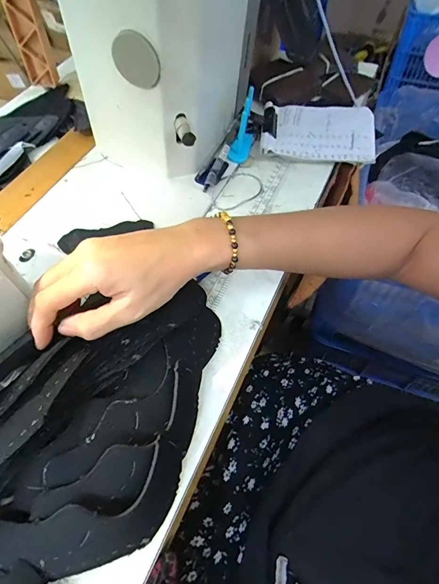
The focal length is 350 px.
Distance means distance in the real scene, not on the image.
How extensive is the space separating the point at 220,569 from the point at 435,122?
1304 mm

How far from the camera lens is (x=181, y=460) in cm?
26.9

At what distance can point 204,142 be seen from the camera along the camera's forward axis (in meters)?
0.44

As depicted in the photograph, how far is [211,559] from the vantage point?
0.38 meters

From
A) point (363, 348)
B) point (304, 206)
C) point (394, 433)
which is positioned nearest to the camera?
point (394, 433)

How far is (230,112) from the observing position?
483 mm

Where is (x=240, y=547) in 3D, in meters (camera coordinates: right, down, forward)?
(0.023, 0.276, 0.381)

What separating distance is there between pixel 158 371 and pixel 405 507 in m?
0.23

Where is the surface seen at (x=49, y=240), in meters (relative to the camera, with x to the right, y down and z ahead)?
(-0.184, -0.055, 0.382)

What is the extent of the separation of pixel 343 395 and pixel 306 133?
356mm

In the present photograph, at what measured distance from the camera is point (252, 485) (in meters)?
0.43

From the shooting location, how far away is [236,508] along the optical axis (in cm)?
41.4

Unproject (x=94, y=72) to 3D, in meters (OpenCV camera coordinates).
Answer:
(-0.127, -0.223, 0.357)

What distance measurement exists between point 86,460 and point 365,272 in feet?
0.90

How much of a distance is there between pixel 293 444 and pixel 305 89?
0.51m

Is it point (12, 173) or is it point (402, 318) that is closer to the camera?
point (12, 173)

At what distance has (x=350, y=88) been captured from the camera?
1.598ft

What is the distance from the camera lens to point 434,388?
89.8cm

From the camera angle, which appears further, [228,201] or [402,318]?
[402,318]

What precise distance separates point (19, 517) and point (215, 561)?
0.24 meters

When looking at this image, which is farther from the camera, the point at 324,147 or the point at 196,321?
the point at 324,147

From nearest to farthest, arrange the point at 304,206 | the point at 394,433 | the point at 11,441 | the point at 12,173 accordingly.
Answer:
the point at 11,441
the point at 394,433
the point at 304,206
the point at 12,173

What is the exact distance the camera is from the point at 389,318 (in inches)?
28.20
